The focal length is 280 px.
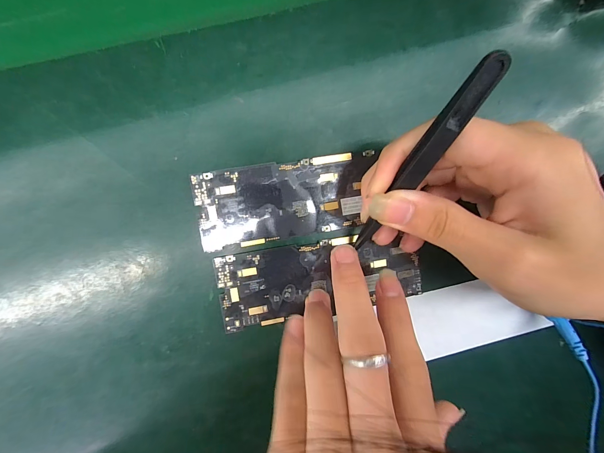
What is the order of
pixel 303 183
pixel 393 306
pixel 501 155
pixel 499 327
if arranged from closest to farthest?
pixel 501 155 → pixel 393 306 → pixel 303 183 → pixel 499 327

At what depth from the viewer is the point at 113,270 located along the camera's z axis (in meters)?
0.162

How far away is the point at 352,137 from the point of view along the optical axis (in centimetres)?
17.1

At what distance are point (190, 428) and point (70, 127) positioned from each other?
0.184 metres

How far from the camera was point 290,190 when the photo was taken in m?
0.168

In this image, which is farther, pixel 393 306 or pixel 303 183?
pixel 303 183

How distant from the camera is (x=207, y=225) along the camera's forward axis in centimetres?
16.2

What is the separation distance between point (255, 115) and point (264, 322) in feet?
0.398

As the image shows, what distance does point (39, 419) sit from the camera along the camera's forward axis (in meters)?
0.158

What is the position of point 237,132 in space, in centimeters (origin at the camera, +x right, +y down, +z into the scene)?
(-3.6, -5.3, 16.1)

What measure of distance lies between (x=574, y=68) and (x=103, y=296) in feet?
1.081

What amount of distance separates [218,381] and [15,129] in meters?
0.174

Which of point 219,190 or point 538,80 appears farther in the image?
point 538,80

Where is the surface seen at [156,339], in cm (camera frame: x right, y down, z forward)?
(-8.5, 6.6, 16.6)

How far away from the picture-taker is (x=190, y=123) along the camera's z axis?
0.515 ft

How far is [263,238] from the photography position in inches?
6.61

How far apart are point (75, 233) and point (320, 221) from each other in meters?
0.137

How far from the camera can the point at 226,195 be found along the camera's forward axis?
0.535 feet

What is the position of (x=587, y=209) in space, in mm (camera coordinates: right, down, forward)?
(110, -7, 110)

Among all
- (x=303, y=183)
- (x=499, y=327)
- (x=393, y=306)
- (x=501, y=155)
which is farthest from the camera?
(x=499, y=327)

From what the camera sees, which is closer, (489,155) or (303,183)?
(489,155)

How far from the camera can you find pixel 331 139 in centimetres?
17.1

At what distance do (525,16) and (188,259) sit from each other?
255mm
